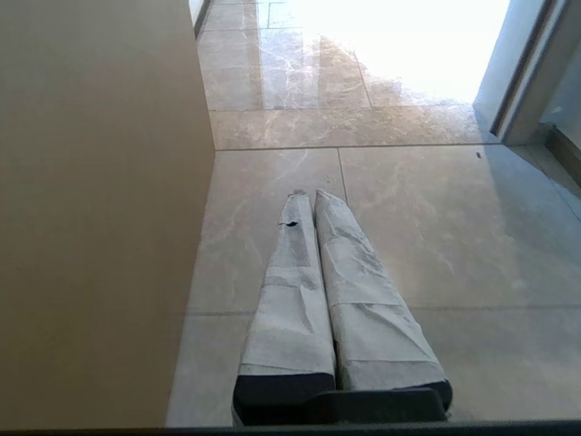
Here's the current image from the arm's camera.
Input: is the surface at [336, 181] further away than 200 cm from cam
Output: No.
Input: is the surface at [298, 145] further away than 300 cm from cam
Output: No.
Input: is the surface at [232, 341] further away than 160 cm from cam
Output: No.
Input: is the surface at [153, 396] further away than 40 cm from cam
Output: Yes.
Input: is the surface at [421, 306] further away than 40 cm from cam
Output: Yes.
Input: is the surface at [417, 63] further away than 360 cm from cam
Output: No.
